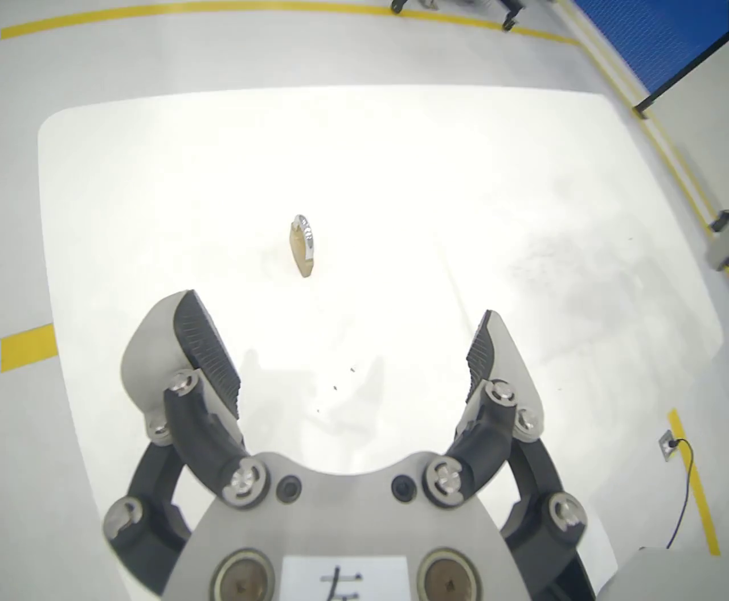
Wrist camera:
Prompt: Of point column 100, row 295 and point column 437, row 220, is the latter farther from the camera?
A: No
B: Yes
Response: B

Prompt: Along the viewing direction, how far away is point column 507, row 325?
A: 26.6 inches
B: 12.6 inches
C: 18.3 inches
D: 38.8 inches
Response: B

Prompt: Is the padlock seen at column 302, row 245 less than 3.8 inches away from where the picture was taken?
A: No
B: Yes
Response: A

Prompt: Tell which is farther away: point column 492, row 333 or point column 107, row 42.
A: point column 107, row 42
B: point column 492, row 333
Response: A

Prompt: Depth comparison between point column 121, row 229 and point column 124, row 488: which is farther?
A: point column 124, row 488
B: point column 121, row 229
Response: B

